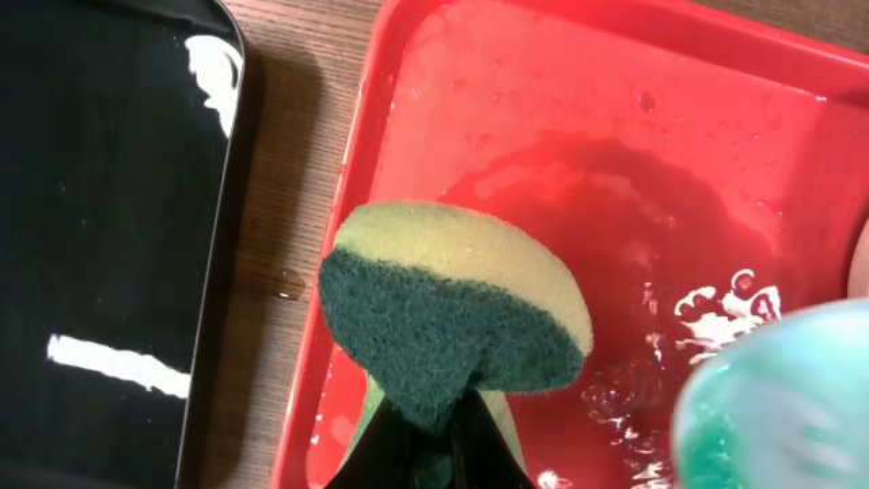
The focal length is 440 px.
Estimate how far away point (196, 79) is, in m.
0.193
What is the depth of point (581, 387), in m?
0.223
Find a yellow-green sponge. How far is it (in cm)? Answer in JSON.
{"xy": [455, 313], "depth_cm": 6.9}
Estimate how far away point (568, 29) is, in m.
0.194
